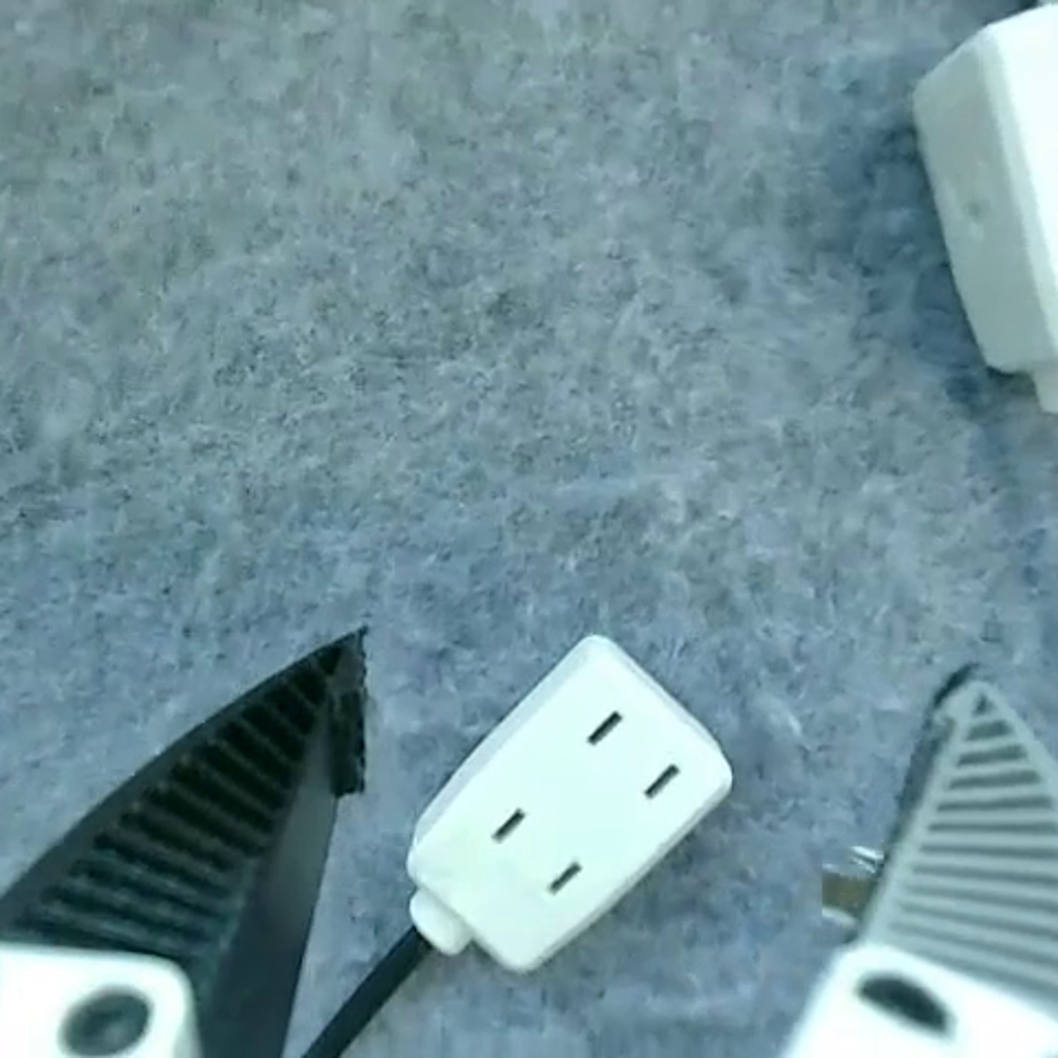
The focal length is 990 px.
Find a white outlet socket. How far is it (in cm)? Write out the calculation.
Pixel: (571, 805)
Edge pixels: (477, 748), (624, 891)
Span in the image = √((624 − 477)² + (891 − 748)²) = 205 px
Physical span ≈ 3.2 cm
Distance = focal length × physical span / span in the image = 990 × 3.2 / 205 = 15.5 cm
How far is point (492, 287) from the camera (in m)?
0.165
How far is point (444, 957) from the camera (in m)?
0.175
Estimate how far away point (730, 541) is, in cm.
16.2
